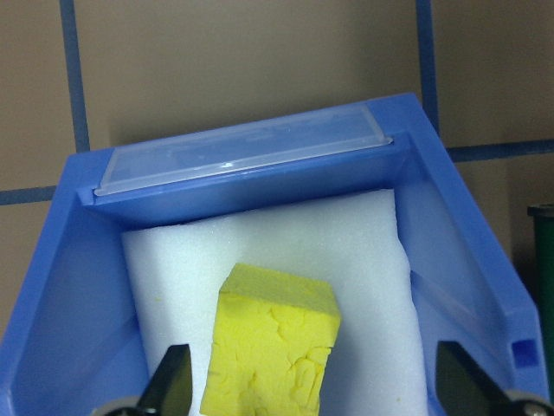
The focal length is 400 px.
Report the depth value at the point at <41, 152>. Use m. Format: JSON
Answer: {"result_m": 0.281}
What's the z-distance of the point at <183, 191> from the camera (m)? Format: JSON
Answer: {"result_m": 0.210}
Not the pixel distance, the real one: how far is the point at <223, 181> from the point at <183, 191> (m)? Format: JSON
Answer: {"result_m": 0.022}
